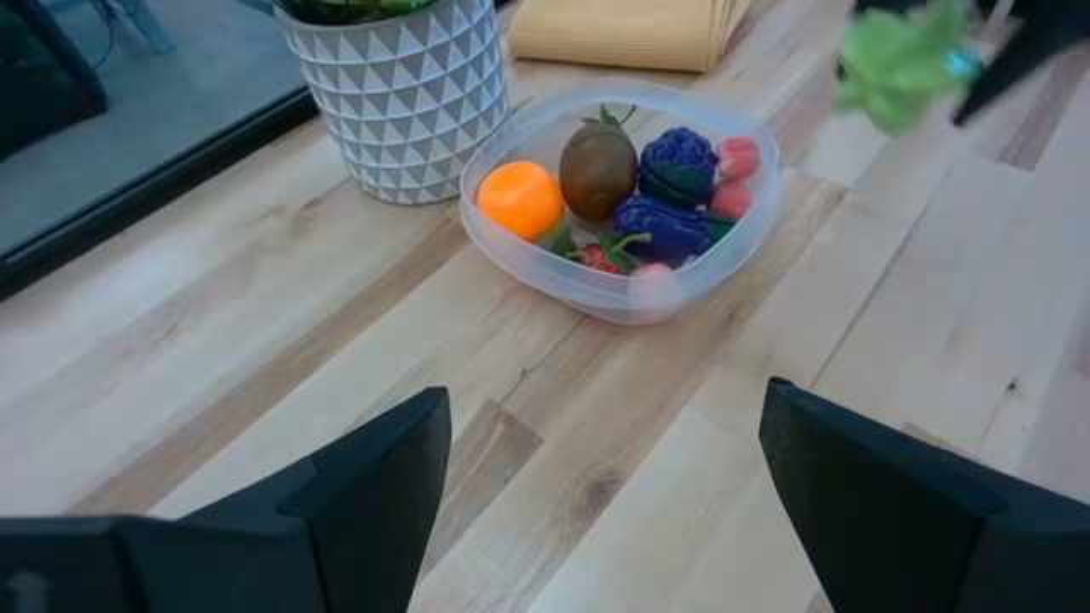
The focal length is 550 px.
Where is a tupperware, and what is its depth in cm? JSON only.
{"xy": [634, 300], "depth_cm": 28.0}
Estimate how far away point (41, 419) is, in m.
0.311
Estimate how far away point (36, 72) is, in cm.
208.2
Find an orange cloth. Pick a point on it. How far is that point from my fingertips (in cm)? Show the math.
Where the fingertips would meet: at (601, 408), depth ≈ 11.0 cm
Orange cloth: at (668, 34), depth ≈ 45.7 cm
Ahead = object depth − fingertip depth = 45.7 − 11.0 = 34.7 cm
Right of the fingertips ≈ 8.9 cm
Down from the fingertips ≈ -25.0 cm
Total distance = √(ahead² + right² + down²) = √(34.7² + 8.9² + (-25.0)²) = 43.7 cm
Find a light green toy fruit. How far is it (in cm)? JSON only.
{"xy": [910, 62], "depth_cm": 20.0}
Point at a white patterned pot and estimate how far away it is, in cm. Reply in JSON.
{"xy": [402, 75], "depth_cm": 31.8}
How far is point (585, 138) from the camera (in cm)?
34.2
